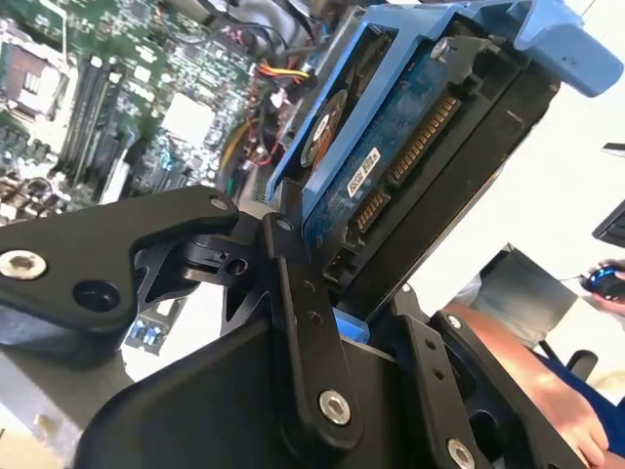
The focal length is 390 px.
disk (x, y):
x=392, y=166
